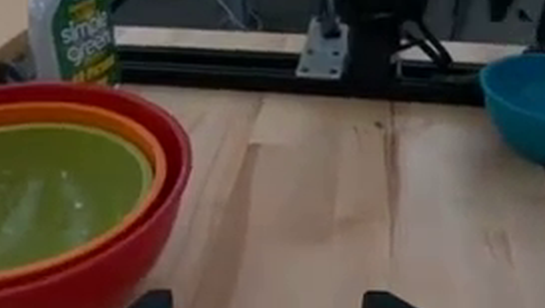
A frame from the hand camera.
Query: Does the spot at <104, 195> sit beyond the 30 inches mark from the camera?
Result: No.
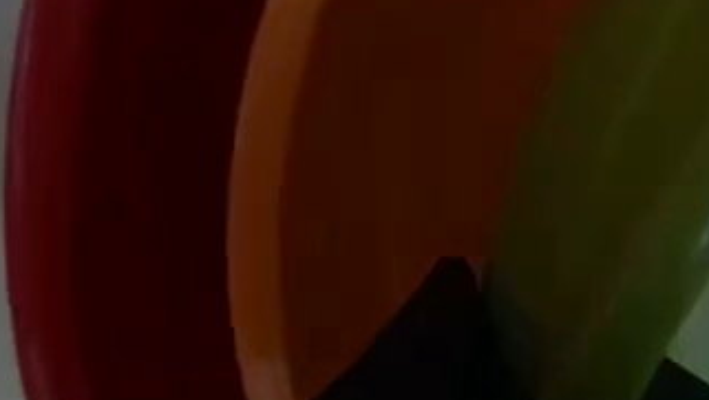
Query: Does the spot at <524, 350> sit beyond the 7 inches mark from the camera?
Result: No.
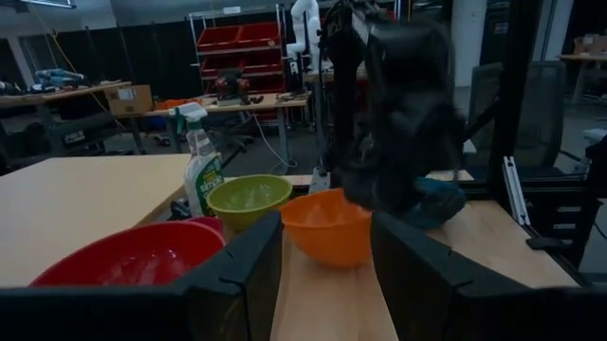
Query: Does the spot at <42, 190> sit beyond the 60 inches mark from the camera?
Result: No.
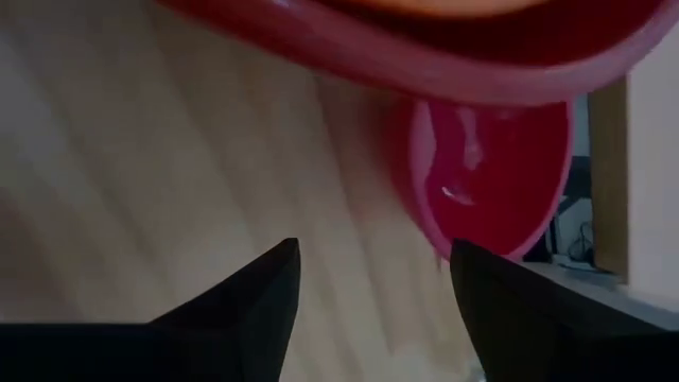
Query: Does the spot at <194, 260> sit beyond the 10 inches mark from the camera?
Result: No.
